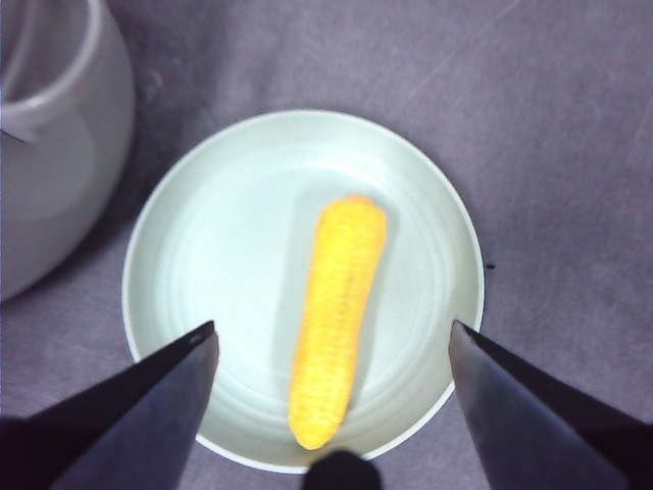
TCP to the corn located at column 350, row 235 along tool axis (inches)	5
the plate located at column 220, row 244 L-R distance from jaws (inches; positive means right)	-3
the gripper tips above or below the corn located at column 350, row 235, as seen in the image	below
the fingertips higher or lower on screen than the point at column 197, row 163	lower
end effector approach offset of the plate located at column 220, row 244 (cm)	15
